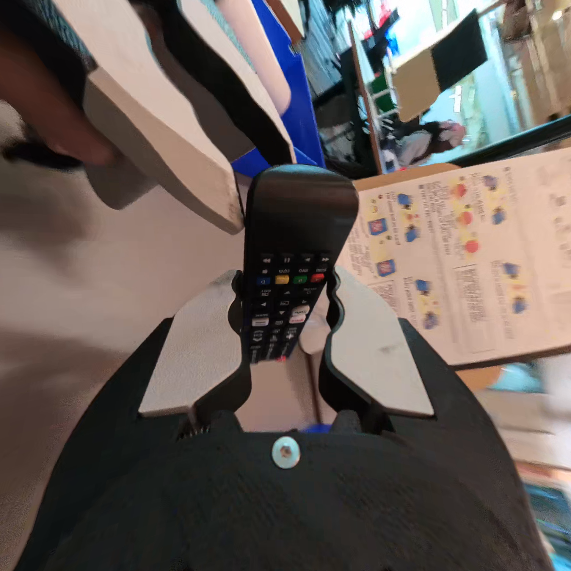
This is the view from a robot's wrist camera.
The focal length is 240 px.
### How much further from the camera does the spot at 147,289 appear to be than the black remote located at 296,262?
0.4ft.

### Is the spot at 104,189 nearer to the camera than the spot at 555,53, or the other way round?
The spot at 104,189.

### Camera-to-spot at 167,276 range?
0.8ft.

